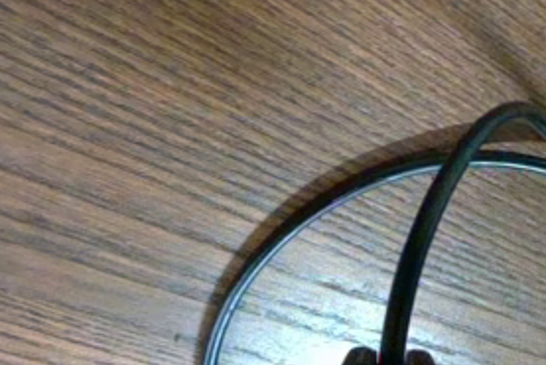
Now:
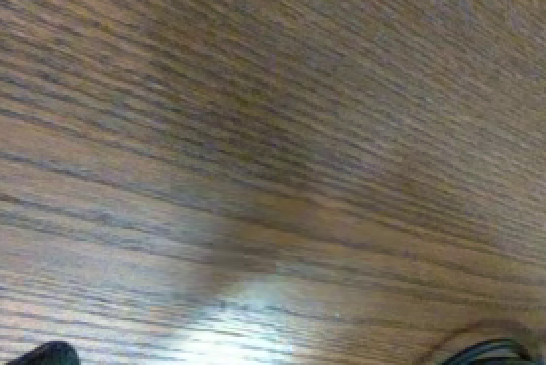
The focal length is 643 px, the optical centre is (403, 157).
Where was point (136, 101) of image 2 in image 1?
[79, 93]
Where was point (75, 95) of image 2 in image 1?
[8, 79]
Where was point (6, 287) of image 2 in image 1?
out of view
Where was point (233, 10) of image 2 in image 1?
out of view
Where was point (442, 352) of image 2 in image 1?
out of view
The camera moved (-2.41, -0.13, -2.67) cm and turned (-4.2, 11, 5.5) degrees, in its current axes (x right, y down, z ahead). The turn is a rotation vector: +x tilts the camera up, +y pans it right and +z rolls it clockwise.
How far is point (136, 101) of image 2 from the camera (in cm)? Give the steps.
Same point in image 1: (79, 93)
Lens distortion: small
Without the rotation = (79, 93) rotated by (4.2, -11, -5.5) degrees = (-107, 76)
Disparity in x = -107 - 136 = -243 px
Pixels from centre = -107 - 403 = -510 px
Depth = (focal length * move right - pixels from centre * move ahead) / disparity = (643 * (-2.41) - (-510) * (-2.67)) / (-243) = (-1549.63 - 1361.7) / (-243) = -2911.33 / (-243) = 12.0 cm
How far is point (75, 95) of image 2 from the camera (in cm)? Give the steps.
Same point in image 1: (8, 79)
Lens distortion: small
Without the rotation = (8, 79) rotated by (4.2, -11, -5.5) degrees = (-203, 66)
Disparity in x = -203 - 75 = -278 px
Pixels from centre = -203 - 403 = -606 px
Depth = (focal length * move right - pixels from centre * move ahead) / disparity = (643 * (-2.41) - (-606) * (-2.67)) / (-278) = (-1549.63 - 1618.02) / (-278) = -3167.65 / (-278) = 11.4 cm
